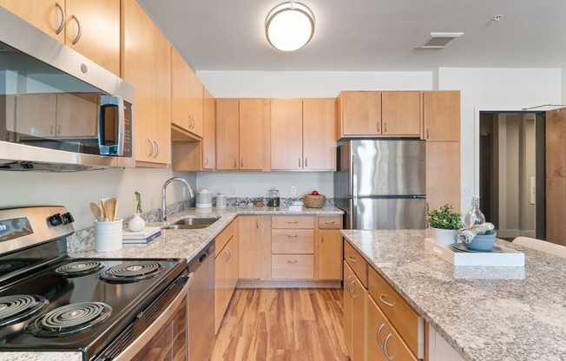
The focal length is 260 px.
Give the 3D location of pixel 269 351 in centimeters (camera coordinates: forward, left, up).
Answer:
(190, 10, -127)

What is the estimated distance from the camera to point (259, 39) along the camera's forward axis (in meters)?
2.58

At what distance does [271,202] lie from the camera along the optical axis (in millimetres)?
3320

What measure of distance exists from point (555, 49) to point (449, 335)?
390 centimetres

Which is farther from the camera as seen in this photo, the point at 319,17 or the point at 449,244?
the point at 319,17

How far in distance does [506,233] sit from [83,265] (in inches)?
177

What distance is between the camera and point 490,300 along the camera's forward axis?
2.61 ft

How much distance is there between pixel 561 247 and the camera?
138 centimetres

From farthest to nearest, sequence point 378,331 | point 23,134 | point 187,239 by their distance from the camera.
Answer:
point 187,239, point 378,331, point 23,134

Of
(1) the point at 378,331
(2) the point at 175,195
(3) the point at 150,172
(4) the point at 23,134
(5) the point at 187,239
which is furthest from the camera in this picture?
(2) the point at 175,195

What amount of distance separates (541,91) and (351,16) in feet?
9.76

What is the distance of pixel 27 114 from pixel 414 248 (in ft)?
5.52

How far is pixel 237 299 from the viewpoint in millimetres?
2695

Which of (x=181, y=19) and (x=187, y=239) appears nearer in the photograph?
(x=187, y=239)

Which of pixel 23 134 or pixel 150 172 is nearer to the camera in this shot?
pixel 23 134

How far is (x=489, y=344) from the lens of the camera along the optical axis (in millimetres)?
591

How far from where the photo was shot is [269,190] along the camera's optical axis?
348cm

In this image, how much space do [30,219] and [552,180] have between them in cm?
482

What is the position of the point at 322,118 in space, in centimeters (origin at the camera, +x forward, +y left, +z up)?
(317, -49, 77)

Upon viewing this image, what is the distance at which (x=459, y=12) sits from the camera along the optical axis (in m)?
2.20

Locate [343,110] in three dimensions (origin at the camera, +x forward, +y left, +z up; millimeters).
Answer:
(2980, -703, 814)

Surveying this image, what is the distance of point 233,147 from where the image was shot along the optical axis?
317cm

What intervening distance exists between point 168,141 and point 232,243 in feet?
3.93
